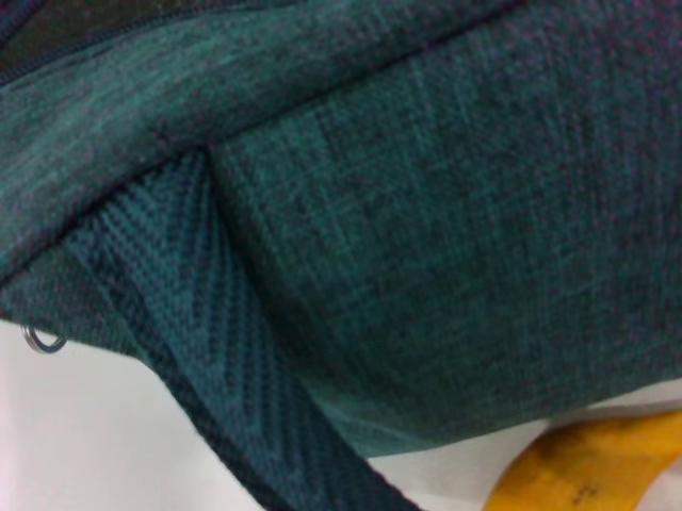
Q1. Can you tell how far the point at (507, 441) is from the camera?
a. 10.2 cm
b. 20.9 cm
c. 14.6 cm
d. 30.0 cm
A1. b

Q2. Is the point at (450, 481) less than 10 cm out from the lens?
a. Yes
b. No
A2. b

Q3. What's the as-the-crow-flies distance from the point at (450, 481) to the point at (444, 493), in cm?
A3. 0.4 cm

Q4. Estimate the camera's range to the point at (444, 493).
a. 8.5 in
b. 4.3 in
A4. a

